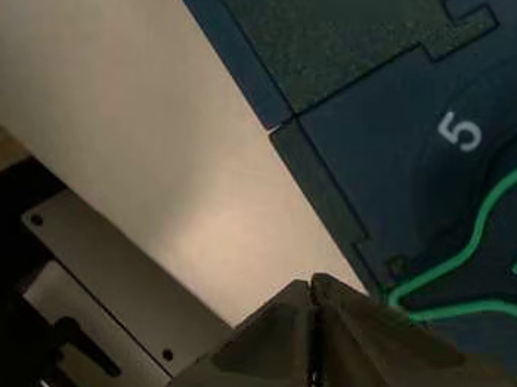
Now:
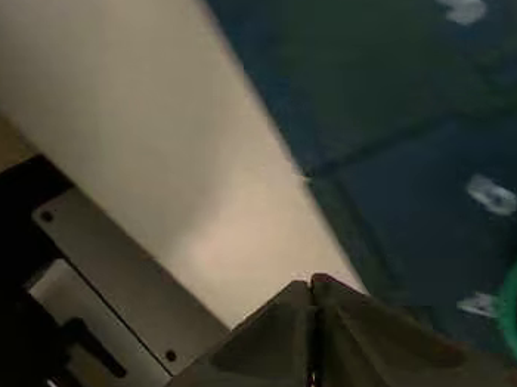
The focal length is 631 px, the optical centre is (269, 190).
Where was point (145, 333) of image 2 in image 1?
[140, 332]
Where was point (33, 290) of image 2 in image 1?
[27, 293]
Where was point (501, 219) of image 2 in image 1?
[466, 156]
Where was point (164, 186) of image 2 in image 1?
[144, 171]
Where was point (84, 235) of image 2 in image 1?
[75, 235]
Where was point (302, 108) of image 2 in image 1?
[258, 57]
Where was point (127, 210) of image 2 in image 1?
[109, 199]
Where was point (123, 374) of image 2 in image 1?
[118, 373]
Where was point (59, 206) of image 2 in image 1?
[50, 209]
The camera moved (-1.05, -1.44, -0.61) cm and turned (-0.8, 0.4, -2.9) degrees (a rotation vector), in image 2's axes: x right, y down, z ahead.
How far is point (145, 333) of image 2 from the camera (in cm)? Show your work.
Match in image 1: (140, 332)
Lens distortion: small
With the camera's turn undone = (140, 332) rotated by (0.8, -0.4, 2.9) degrees = (129, 316)
Parallax in y = 316 − 333 = -17 px
Pixels from centre = 316 − 190 = 126 px
Depth = (focal length × move down − pixels from centre × move ahead) ÷ parallax = (631 × (-1.44) − 126 × (-0.61)) ÷ (-17) = (-908.64 − (-76.86)) ÷ (-17) = -831.78 ÷ (-17) = 48.9 cm
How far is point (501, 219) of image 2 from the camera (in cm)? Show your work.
Match in image 1: (466, 156)
Lens distortion: small
With the camera's turn undone = (466, 156) rotated by (0.8, -0.4, 2.9) degrees = (463, 157)
Parallax in y = 157 − 219 = -62 px
Pixels from centre = 157 − 190 = -33 px
Depth = (focal length × move down − pixels from centre × move ahead) ÷ parallax = (631 × (-1.44) − (-33) × (-0.61)) ÷ (-62) = (-908.64 − 20.13) ÷ (-62) = -928.77 ÷ (-62) = 15.0 cm
